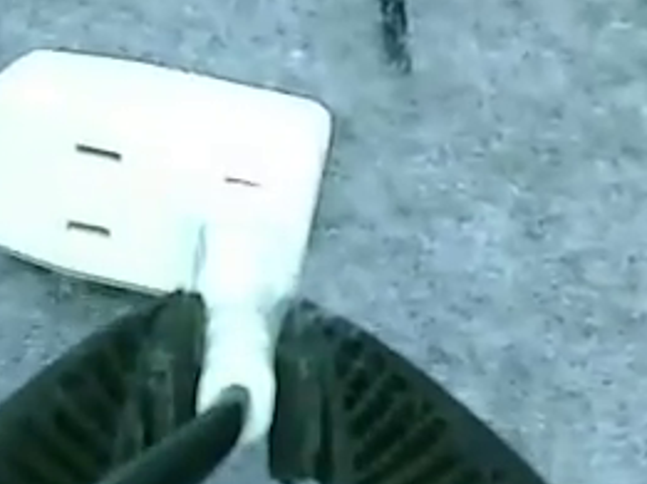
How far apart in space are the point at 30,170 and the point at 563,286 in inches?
3.31

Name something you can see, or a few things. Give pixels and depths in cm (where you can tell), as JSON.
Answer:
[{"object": "white two-prong plug", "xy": [239, 333]}, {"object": "white outlet socket", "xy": [152, 174], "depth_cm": 16.0}]

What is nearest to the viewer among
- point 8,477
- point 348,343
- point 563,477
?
point 8,477

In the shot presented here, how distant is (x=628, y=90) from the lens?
0.166 m

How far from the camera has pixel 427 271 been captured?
7.11 inches

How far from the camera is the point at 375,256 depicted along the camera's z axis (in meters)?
0.180

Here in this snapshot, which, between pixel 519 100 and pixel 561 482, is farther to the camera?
pixel 561 482

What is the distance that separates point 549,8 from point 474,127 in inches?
0.83

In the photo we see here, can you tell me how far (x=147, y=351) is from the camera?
0.379 feet

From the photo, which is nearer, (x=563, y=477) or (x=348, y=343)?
(x=348, y=343)

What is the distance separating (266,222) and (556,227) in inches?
1.84

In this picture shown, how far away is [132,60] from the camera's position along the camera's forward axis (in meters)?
0.171

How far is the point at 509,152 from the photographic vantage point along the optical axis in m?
0.171

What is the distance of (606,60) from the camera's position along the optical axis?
0.165 meters

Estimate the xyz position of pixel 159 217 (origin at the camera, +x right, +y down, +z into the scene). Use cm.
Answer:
(-2.4, -0.4, 16.2)

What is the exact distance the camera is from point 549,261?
17.7 centimetres

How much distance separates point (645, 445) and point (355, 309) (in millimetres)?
53

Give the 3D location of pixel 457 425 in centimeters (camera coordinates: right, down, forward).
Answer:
(1.2, 1.7, 10.5)
